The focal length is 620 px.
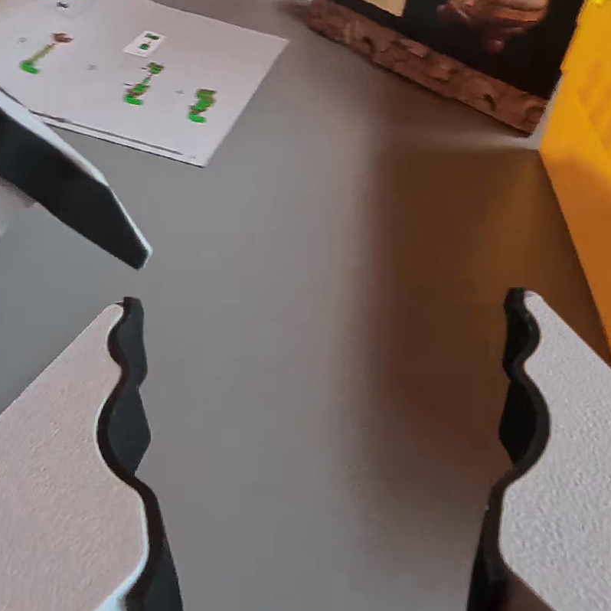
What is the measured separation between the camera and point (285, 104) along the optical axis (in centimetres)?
39.8

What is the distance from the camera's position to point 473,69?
0.413 m

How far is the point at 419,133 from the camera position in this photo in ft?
1.305

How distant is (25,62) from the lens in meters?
0.381

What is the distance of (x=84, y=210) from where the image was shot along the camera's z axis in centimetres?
16.9

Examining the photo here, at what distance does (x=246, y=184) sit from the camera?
33.2 centimetres

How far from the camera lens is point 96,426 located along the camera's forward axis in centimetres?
9.4

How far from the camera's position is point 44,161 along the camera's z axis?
17.1cm

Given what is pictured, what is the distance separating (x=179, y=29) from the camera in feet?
1.462
